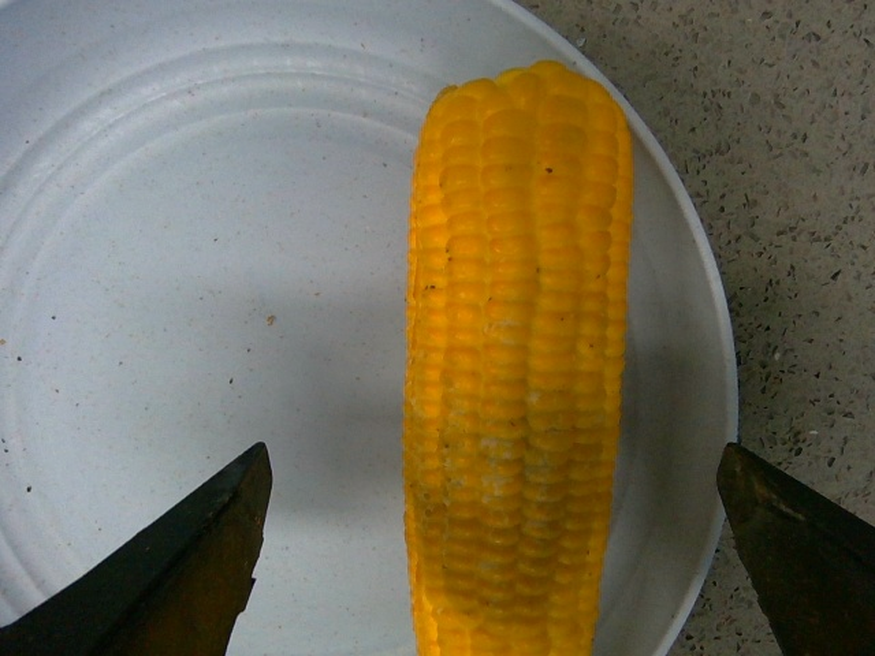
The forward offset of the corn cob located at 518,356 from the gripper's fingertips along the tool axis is 10 mm.
